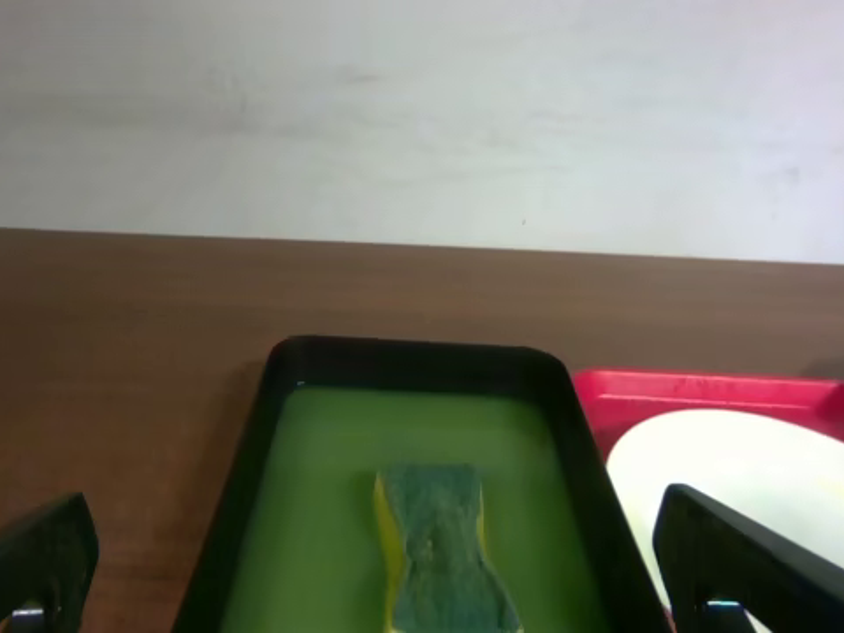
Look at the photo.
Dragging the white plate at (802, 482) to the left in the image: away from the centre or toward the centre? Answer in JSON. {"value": "toward the centre"}
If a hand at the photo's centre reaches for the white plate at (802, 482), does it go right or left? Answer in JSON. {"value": "right"}
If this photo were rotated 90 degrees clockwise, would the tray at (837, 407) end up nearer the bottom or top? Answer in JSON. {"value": "bottom"}
